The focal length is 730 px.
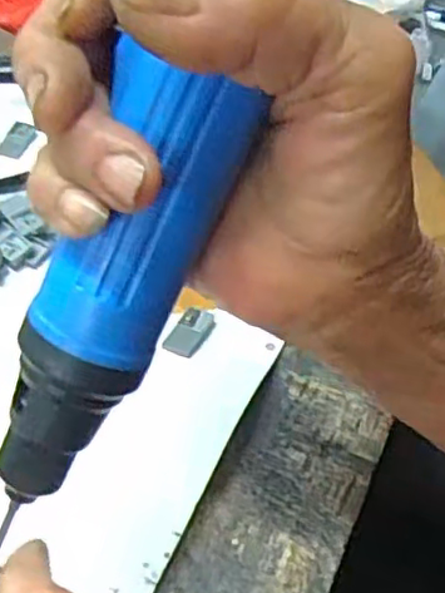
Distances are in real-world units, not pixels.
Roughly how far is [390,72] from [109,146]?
57 millimetres

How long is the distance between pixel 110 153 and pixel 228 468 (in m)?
0.165

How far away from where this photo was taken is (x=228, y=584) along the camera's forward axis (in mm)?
250

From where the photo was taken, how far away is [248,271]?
17.6 centimetres

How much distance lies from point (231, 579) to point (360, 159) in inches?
6.34

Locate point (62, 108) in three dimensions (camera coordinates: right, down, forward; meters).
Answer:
(-0.032, -0.038, 0.145)

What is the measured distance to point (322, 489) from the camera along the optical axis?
281mm

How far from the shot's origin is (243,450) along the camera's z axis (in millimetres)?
287

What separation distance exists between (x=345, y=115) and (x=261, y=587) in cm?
17.0

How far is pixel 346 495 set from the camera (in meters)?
0.281

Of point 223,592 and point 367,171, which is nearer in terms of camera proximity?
point 367,171

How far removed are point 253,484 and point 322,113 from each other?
168 mm

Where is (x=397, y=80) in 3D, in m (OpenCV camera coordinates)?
(0.035, -0.043, 0.146)

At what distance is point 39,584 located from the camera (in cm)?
19.8

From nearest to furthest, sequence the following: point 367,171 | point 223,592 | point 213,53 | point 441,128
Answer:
point 213,53
point 367,171
point 223,592
point 441,128

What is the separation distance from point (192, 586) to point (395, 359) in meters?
0.110

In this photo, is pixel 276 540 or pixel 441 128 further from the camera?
pixel 441 128

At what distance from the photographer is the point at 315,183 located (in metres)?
0.159

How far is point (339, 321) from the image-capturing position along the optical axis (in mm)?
183

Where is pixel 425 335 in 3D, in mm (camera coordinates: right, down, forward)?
(53, 10, 195)

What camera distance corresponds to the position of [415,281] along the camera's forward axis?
0.182 m

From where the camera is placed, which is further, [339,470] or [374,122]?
[339,470]

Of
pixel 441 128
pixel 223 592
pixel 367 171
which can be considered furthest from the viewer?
pixel 441 128
